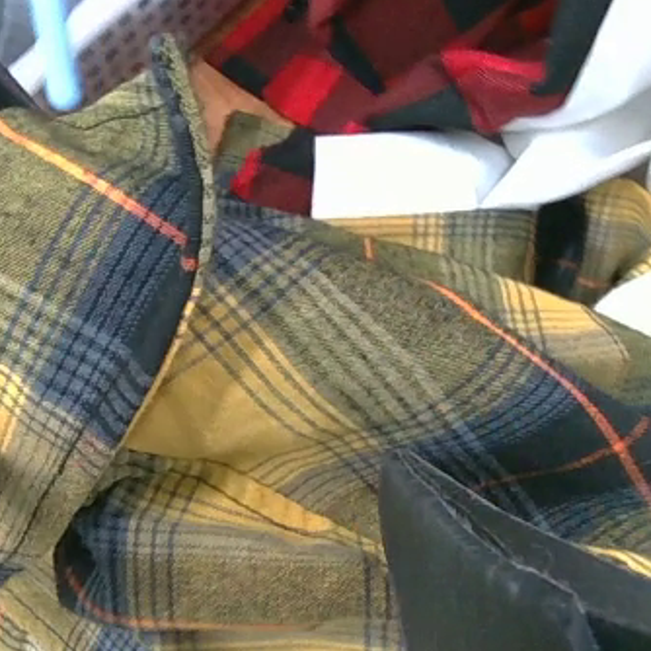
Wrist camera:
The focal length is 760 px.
Operator: Given the gripper's current pointing direction, how far ahead of the fingertips is the plaid shirt at x=193, y=369 (centimetres)? Tell me briefly.
Robot: 1.0 centimeters forward.
Operator: Is the robot's tool lined up with the plaid shirt at x=193, y=369, allowing 0.8 centimeters of error? Yes or no?
Robot: no
